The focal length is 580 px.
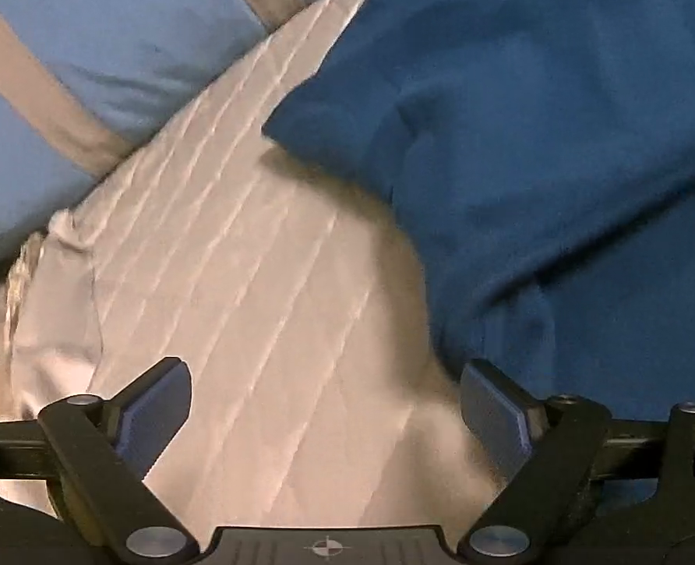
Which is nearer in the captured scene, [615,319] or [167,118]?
[615,319]

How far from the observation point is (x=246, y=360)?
10.14 inches

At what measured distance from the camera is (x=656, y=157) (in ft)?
0.487

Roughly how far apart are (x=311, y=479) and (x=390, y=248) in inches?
3.87

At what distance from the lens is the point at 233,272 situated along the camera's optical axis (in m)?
0.301

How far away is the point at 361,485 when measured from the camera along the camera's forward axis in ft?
0.620

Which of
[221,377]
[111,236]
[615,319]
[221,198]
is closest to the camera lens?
[615,319]

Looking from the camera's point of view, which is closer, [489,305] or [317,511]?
[489,305]

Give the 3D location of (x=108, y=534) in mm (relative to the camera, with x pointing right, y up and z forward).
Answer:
(-29, -32, 63)

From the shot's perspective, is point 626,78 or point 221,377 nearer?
point 626,78

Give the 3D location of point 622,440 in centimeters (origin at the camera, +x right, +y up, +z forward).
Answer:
(4.8, -2.8, 9.0)

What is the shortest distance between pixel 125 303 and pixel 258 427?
0.546 ft

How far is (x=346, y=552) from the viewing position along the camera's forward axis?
62mm

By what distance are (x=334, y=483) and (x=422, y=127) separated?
0.456ft

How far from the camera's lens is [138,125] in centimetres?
43.2

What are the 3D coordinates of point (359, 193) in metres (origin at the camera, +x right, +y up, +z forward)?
(0.006, 0.042, 0.270)

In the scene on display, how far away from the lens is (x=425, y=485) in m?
0.175

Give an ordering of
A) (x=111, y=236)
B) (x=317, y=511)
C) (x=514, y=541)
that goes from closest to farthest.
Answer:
(x=514, y=541), (x=317, y=511), (x=111, y=236)

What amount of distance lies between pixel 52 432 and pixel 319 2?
0.409 meters

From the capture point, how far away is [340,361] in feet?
0.735

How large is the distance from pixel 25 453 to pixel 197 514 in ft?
0.503

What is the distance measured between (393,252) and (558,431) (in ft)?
0.499

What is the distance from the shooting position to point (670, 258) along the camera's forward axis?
136 mm
